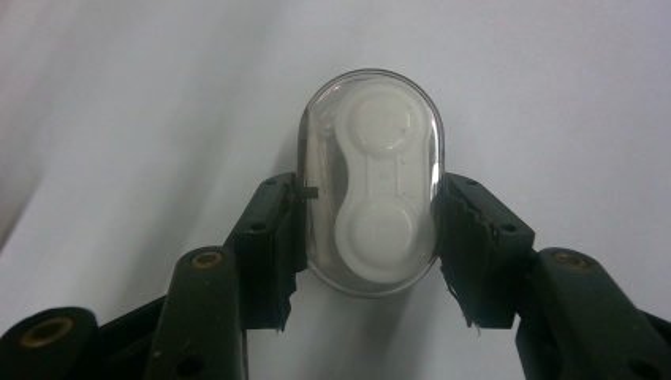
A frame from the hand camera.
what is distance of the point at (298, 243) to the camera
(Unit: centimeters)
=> about 9.0 centimeters
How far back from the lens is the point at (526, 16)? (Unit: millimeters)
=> about 140 millimeters
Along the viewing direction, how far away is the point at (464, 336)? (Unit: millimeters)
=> about 118 millimeters
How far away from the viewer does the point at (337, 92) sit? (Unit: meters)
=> about 0.092 meters
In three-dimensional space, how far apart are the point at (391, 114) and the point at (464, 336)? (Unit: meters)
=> about 0.083 meters
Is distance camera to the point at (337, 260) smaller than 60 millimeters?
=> nope
